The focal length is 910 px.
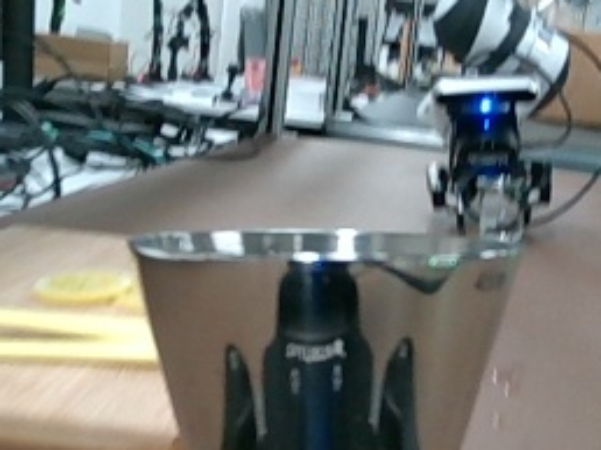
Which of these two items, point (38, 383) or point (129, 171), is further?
point (129, 171)

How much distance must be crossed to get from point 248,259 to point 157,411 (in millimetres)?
312

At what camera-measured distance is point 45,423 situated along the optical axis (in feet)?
1.254

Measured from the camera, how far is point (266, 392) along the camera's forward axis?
0.100 metres

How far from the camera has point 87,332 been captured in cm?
46.8

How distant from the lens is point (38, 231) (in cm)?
69.5

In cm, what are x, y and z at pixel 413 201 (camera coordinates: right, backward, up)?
(14.1, -111.2, 2.9)

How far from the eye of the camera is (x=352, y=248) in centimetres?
12.5

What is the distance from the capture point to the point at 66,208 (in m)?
0.872

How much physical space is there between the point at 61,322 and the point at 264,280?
39.6 centimetres

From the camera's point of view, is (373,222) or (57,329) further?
(373,222)

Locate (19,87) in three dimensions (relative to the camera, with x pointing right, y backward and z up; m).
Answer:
(-0.371, -1.245, 0.183)

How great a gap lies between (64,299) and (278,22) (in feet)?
3.820

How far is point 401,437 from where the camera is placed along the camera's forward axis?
0.102 metres

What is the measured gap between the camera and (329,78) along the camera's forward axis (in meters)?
2.246

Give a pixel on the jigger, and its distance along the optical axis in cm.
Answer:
[320,355], 9.8 cm

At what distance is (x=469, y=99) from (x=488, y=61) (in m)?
0.086

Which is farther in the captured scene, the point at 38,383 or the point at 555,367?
the point at 555,367
